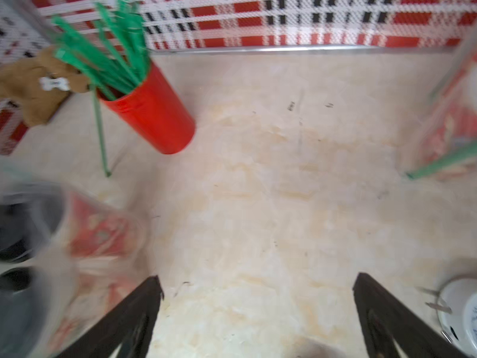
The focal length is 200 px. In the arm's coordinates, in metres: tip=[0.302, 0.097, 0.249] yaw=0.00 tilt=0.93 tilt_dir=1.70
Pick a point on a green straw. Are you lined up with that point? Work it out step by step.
Green straw: at (475, 151)
Where the gripper would land if it went straight down: (280, 285)
Gap right in the image ≈ 0.216 m
Gap up in the image ≈ 0.120 m
Image right, in the arm's axes = (cos(yaw), sin(yaw)) = (cos(0.00), sin(0.00)) = (1.000, 0.000)
Image up, in the arm's axes = (-sin(yaw), cos(yaw)) = (0.000, 1.000)
Move = gap right * image right + gap up * image up = 0.216 * (1.000, 0.000) + 0.120 * (0.000, 1.000) = (0.216, 0.120) m
New position = tip + move = (0.302, 0.097) + (0.216, 0.120) = (0.518, 0.217) m
Length of the move = sqrt(0.216^2 + 0.120^2) = 0.247 m
Lined up (within 0.02 m)? 0.247 >= 0.02, so no
